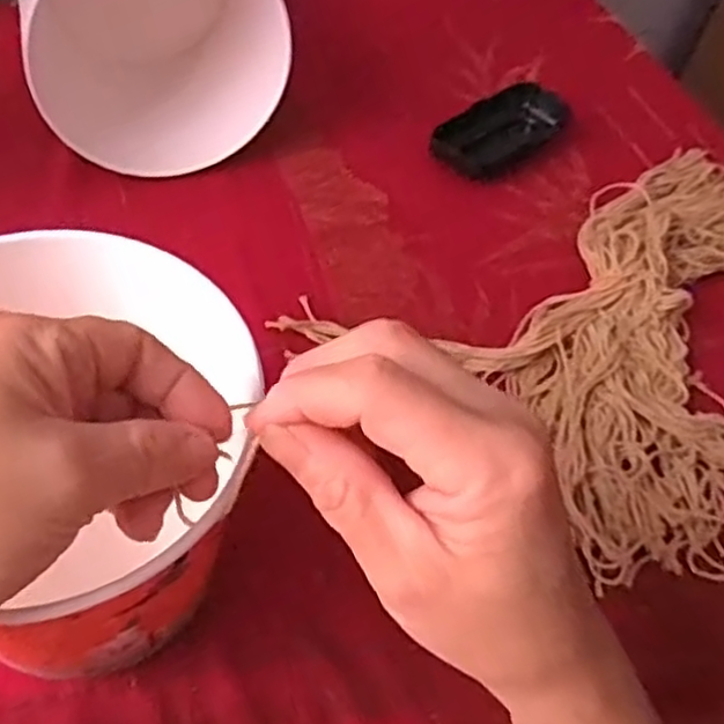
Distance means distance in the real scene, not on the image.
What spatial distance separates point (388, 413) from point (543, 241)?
36.3 centimetres

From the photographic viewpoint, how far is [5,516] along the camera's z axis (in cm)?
18.4

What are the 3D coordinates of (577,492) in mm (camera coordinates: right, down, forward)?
(108, 67, 423)

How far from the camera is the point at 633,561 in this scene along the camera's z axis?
16.36 inches

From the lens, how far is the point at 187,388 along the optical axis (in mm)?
246

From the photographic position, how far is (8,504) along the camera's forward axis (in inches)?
7.28

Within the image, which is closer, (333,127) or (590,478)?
(590,478)

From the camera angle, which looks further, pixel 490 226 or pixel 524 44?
pixel 524 44

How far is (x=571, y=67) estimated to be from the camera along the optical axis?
2.242ft

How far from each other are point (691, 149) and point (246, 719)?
529 mm

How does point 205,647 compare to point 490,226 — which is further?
point 490,226

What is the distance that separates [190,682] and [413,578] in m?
0.175

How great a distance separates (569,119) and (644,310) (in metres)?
0.215

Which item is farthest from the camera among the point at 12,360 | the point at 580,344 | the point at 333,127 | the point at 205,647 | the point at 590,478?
the point at 333,127

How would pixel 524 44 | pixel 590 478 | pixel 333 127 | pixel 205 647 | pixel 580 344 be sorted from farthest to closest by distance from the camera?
pixel 524 44, pixel 333 127, pixel 580 344, pixel 590 478, pixel 205 647

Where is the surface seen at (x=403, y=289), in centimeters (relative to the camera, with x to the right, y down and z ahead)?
(2.4, -4.6, 51.5)

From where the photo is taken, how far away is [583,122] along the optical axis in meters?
0.648

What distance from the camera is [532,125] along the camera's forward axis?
0.621 metres

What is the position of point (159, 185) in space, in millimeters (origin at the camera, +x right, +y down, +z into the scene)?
(-143, -123, 537)

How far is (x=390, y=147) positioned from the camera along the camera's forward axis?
595 mm

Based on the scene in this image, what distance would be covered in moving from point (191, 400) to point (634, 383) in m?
0.308

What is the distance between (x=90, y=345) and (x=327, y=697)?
0.212 metres

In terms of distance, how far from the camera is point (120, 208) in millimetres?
525
